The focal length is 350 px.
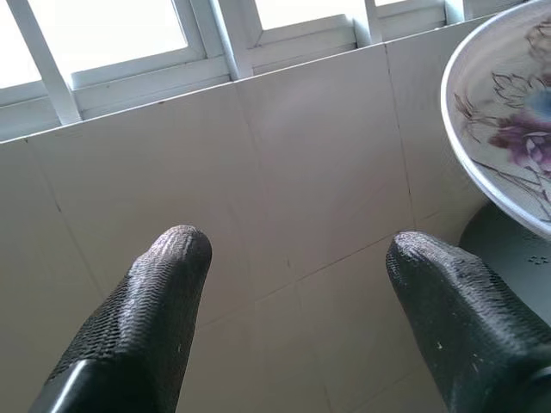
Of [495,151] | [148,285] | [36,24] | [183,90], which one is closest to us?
[148,285]

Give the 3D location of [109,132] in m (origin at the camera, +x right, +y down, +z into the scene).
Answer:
(-0.156, -0.067, 0.321)

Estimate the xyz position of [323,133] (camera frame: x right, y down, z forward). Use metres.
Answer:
(0.052, -0.084, 0.410)

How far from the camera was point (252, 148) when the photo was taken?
1.241 feet

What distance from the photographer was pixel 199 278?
0.090 metres

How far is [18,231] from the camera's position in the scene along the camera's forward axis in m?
0.306

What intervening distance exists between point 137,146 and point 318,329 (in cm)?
31.7

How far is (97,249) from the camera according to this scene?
13.13 inches

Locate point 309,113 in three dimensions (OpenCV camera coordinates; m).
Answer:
(0.035, -0.105, 0.398)

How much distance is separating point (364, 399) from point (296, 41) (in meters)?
0.530

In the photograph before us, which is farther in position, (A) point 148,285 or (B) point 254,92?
(B) point 254,92

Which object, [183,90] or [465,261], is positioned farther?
[183,90]

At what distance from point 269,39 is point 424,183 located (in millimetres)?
287

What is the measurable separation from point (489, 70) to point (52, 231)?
371 mm

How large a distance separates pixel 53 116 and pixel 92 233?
14.6 centimetres

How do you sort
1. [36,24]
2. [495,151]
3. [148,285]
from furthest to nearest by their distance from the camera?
[36,24] > [495,151] > [148,285]

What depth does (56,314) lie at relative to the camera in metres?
0.331

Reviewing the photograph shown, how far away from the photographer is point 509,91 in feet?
0.732

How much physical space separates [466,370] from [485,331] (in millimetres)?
11

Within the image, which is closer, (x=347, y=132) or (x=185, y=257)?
(x=185, y=257)

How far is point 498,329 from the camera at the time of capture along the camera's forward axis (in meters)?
0.060

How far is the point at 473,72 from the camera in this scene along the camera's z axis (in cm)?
22.0

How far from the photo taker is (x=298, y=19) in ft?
1.563
